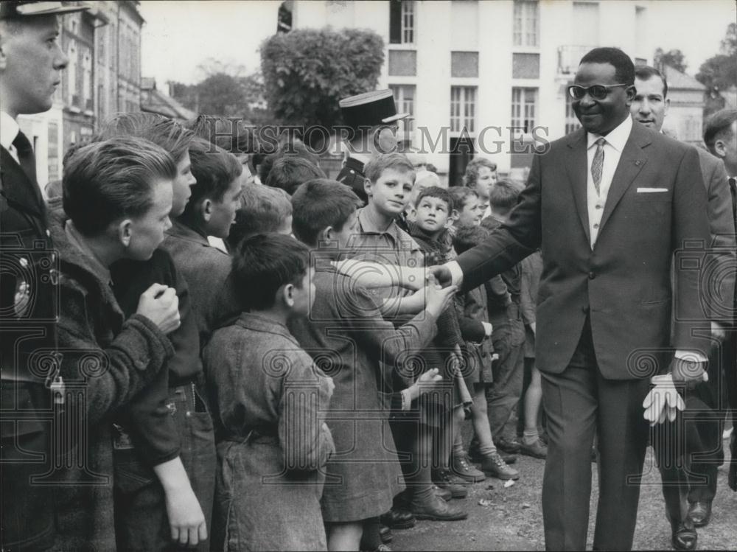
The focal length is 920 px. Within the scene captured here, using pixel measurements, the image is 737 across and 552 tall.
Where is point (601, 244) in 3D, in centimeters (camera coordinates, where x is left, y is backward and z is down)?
(-99, -392, -13)

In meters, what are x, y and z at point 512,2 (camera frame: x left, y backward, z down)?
(-4.73, -30.28, -8.98)

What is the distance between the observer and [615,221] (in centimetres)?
390

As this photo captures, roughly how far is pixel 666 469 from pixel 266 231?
98.2 inches

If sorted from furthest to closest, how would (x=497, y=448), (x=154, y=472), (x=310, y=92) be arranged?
1. (x=310, y=92)
2. (x=497, y=448)
3. (x=154, y=472)

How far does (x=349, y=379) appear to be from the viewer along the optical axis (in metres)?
3.97

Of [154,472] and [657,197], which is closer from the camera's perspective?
[154,472]

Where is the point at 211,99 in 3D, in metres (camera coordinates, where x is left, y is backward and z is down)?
(10.18, -59.66, -11.40)

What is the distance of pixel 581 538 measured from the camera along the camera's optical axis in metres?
3.87

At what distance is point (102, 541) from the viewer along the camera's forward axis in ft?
9.21

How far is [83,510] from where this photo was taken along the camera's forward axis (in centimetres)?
284

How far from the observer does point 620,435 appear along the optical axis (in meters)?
3.91

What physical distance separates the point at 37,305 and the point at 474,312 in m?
3.80

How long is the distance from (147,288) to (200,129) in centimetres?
178

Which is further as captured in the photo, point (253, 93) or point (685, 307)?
point (253, 93)

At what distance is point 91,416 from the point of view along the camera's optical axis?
2.82 meters

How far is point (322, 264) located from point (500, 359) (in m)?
2.94

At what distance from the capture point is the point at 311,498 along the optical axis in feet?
11.0

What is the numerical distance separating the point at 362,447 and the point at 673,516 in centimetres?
190

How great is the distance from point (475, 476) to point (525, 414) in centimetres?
106

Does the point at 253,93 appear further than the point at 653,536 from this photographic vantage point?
Yes

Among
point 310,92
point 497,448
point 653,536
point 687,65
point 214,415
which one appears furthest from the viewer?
point 687,65

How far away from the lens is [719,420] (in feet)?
17.4
